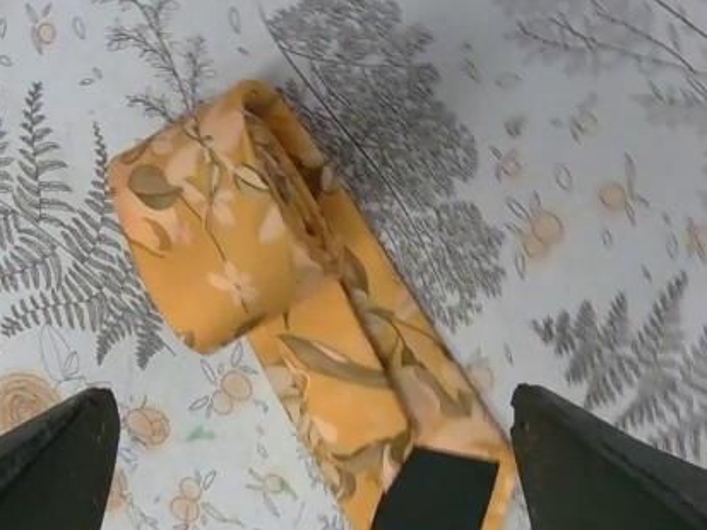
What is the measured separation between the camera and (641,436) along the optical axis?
270 mm

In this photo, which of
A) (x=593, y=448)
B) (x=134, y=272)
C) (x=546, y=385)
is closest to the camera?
(x=593, y=448)

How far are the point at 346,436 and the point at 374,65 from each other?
0.136 m

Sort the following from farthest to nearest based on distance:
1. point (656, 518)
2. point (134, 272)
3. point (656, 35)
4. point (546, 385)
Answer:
point (134, 272) > point (546, 385) > point (656, 35) > point (656, 518)

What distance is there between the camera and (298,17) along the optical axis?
0.884ft

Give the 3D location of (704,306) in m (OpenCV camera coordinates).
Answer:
(0.121, 0.015, 0.260)

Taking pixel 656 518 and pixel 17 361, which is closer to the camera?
pixel 656 518

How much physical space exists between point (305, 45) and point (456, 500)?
0.584ft

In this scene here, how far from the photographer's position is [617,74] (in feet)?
0.837

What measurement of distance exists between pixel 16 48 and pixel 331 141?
132mm

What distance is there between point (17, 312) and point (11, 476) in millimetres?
231

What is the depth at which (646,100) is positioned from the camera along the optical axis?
25.5cm

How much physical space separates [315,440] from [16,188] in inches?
6.25

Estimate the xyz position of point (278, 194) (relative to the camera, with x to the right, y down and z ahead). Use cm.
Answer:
(-2.3, -2.1, 22.7)

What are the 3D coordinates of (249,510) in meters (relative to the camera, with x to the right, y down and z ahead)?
(-0.044, 0.102, 0.300)

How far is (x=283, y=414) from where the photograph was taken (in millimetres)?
291

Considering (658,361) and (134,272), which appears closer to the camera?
(658,361)

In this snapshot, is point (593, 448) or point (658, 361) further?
point (658, 361)

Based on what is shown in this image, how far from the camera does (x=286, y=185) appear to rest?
24.4 cm

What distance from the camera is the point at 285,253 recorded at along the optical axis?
22.5 cm

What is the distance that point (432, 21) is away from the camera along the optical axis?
0.262 m

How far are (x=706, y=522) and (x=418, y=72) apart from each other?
0.210 metres

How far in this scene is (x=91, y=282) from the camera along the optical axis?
29.7 centimetres
